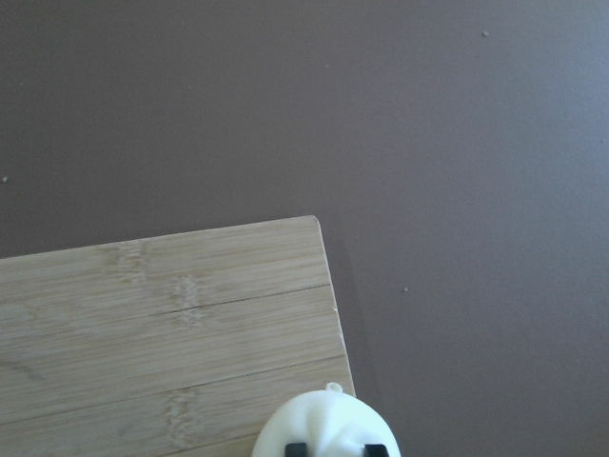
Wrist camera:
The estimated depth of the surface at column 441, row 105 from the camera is 25.7 cm.
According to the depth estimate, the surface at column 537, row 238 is 24.1 cm from the camera.
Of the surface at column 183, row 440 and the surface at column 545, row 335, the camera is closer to the surface at column 183, row 440.
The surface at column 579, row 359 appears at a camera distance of 22.5 cm.
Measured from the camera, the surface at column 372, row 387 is 20.5 cm away.
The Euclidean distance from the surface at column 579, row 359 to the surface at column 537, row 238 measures 6.5 cm.
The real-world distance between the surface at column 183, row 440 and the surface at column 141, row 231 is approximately 9.4 cm.
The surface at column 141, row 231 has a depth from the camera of 20.9 cm.
